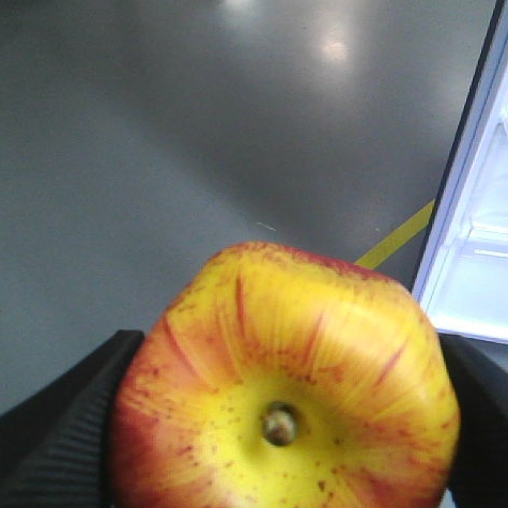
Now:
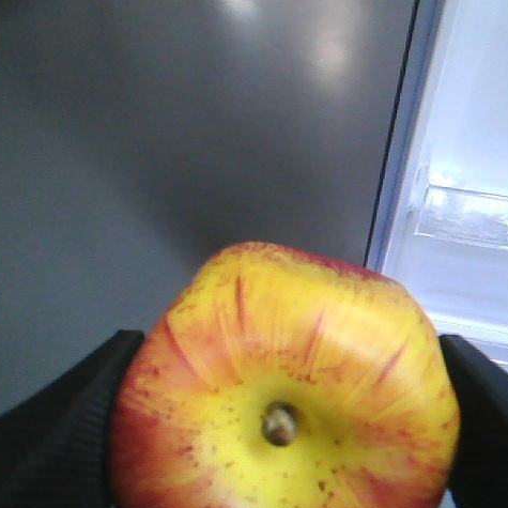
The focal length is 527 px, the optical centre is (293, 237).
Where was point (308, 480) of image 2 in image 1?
moved
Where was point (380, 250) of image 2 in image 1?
[462, 166]
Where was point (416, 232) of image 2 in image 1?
out of view
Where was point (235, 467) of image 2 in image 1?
moved
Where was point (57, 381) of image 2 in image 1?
on the gripper
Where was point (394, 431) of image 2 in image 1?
moved
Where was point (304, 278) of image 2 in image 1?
moved
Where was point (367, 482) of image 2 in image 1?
moved
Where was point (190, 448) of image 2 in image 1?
moved
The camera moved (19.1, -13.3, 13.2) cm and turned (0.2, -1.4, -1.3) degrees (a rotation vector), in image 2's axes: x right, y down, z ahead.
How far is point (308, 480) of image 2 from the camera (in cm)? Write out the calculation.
Same point in image 1: it moved, so can't triangulate
Depth ≈ 9.2 cm
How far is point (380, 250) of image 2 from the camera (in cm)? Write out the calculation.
Same point in image 1: (462, 166)
Lens distortion: small
With the camera's turn undone = (462, 166) rotated by (-0.2, 1.4, 1.3) degrees = (478, 171)
Disparity in x = 478 - 380 = 98 px
Pixels from centre = 478 - 293 = 185 px
Depth = (focal length × move right - pixels from centre × move ahead) / disparity = (527 × 19.1 - 185 × 13.2) / 98 = (10065.7 - 2442) / 98 = 7623.7 / 98 = 77.8 cm
